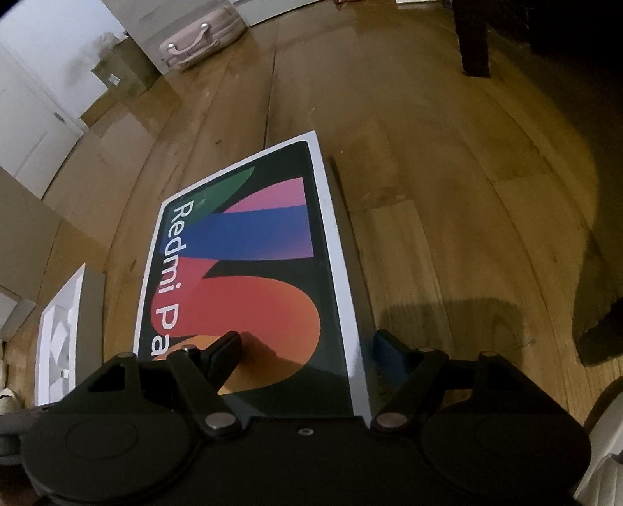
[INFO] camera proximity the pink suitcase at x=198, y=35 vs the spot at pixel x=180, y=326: spot at pixel x=180, y=326
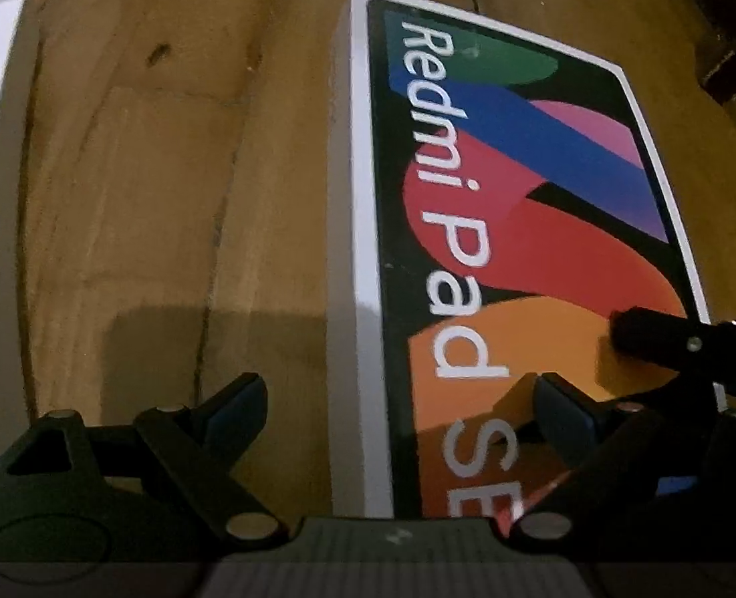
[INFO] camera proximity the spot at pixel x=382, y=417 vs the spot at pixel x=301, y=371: spot at pixel x=382, y=417
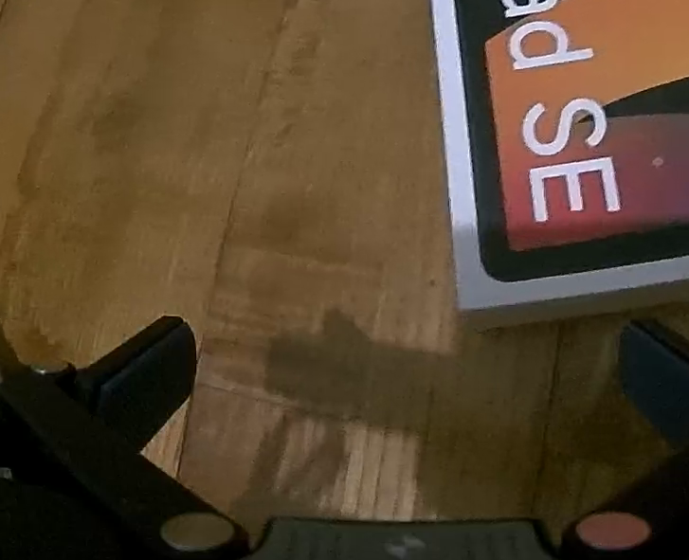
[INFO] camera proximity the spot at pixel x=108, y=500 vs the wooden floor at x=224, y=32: spot at pixel x=108, y=500
